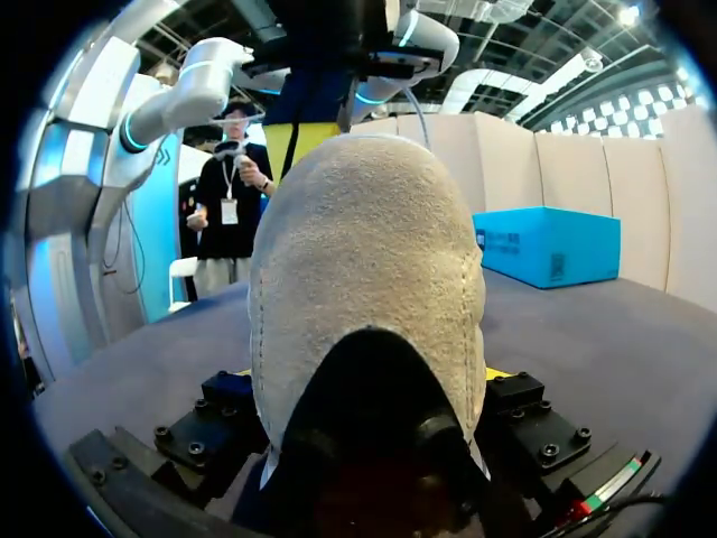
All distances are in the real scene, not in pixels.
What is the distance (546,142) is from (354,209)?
2.610 metres

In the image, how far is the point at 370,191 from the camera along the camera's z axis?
6.2 centimetres

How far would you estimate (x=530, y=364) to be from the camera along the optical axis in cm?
14.5

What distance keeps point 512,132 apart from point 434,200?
2.332m

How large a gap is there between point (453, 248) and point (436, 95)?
5.735m

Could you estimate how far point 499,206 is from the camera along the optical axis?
1670 millimetres

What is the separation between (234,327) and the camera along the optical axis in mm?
251

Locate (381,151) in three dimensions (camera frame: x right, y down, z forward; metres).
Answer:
(0.002, -0.037, 0.064)

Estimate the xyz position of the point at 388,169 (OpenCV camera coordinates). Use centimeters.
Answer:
(0.4, -3.0, 6.3)

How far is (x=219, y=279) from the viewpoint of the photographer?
3.142 feet

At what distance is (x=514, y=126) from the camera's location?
1.570 m

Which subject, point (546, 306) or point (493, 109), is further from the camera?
point (493, 109)

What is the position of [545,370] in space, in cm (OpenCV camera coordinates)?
(12.9, 7.2, 13.4)

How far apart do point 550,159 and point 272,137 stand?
2551 millimetres

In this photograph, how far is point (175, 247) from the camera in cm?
190.0

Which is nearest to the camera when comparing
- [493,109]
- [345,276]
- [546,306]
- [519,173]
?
[345,276]

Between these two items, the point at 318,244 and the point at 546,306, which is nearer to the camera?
the point at 318,244

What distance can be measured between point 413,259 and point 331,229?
0.076 ft

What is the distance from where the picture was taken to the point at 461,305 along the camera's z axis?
0.061 meters

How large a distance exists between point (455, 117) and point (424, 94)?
368.9 centimetres

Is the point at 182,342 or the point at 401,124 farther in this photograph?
the point at 401,124

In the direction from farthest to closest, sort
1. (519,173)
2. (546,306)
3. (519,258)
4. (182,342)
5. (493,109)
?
1. (493,109)
2. (519,173)
3. (519,258)
4. (546,306)
5. (182,342)

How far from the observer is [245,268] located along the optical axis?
1007 mm
